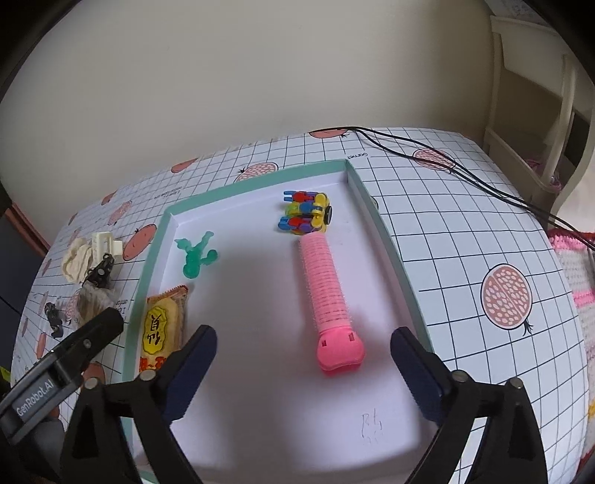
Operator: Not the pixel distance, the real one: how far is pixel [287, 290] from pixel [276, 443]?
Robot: 12.0 cm
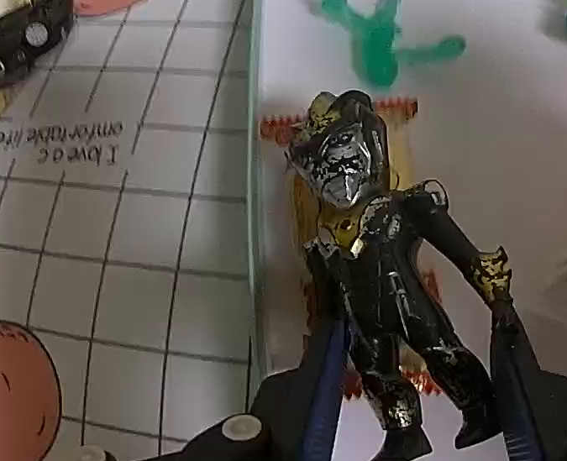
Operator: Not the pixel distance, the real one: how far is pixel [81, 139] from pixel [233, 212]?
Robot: 7.8 cm
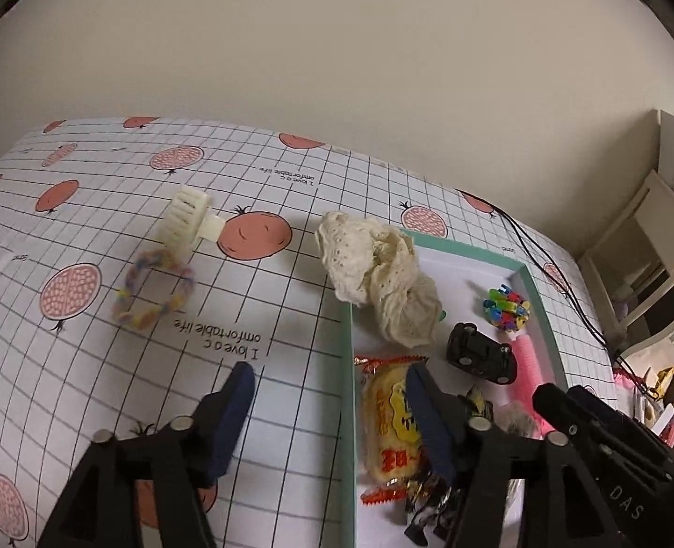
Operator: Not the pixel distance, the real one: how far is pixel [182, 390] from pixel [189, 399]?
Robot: 0.8 cm
